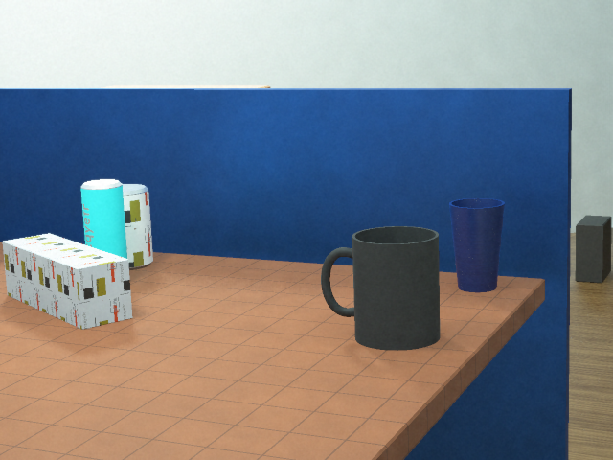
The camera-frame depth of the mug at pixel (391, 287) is 1.18m.
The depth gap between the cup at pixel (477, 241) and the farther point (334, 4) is 3.30m.
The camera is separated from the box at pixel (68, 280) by 1.32m.
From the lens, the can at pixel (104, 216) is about 1.48m away.
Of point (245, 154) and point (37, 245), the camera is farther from point (245, 154).
